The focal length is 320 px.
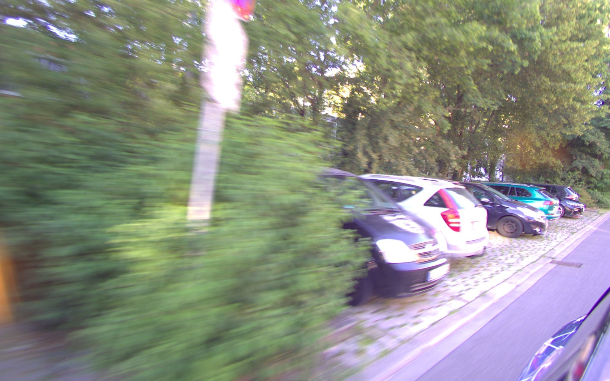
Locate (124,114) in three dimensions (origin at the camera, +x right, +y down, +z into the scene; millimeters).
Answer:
(-2519, -991, 4499)

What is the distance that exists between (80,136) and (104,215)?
131 centimetres

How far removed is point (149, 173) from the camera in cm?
236

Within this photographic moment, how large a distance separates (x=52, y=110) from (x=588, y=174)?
3291cm

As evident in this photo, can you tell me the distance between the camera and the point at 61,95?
3.64 metres

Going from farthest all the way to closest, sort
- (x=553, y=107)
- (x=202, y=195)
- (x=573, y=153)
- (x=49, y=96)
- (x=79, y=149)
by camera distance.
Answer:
(x=573, y=153) → (x=553, y=107) → (x=79, y=149) → (x=49, y=96) → (x=202, y=195)

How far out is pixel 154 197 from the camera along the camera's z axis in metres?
2.62

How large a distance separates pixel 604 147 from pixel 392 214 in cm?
2453

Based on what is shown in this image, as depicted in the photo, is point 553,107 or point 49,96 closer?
point 49,96

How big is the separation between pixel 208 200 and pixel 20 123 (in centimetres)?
275

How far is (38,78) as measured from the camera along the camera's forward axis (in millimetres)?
3323

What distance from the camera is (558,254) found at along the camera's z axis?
7237mm

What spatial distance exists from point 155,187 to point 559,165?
26.3m

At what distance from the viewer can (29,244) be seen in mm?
2820

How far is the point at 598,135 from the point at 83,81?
25893 mm

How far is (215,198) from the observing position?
2.58 m

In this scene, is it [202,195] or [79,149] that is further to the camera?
[79,149]

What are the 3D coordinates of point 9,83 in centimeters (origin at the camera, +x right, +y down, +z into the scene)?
(-318, -109, 344)

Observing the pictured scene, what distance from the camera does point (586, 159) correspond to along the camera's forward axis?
800 inches

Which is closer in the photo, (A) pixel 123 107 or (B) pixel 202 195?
(B) pixel 202 195

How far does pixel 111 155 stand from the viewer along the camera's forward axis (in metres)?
4.13

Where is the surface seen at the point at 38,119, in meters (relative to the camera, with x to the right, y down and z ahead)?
(-2.90, -0.72, 3.49)

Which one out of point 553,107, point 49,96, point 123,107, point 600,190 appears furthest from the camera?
point 600,190
